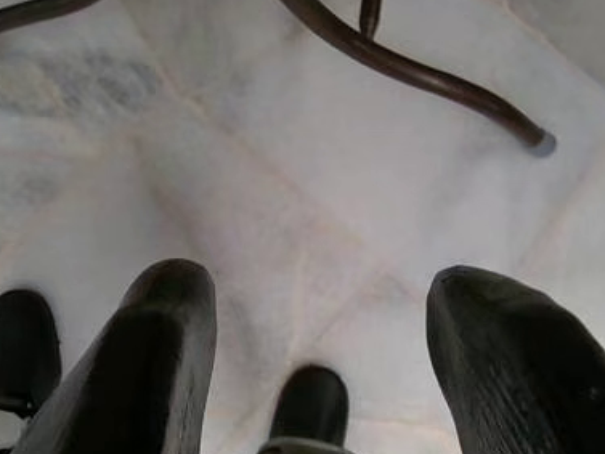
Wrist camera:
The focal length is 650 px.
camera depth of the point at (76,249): 67.9 centimeters
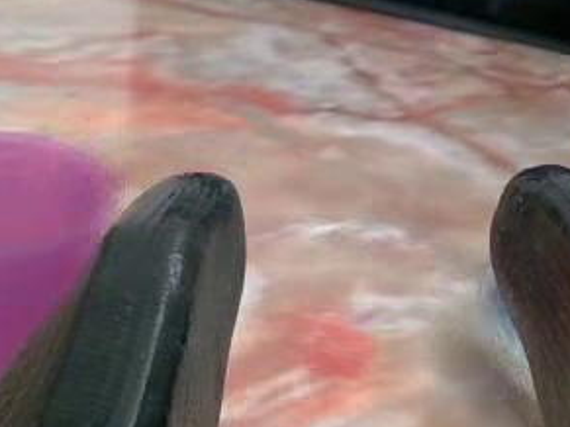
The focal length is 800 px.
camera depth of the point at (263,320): 35.2 centimeters
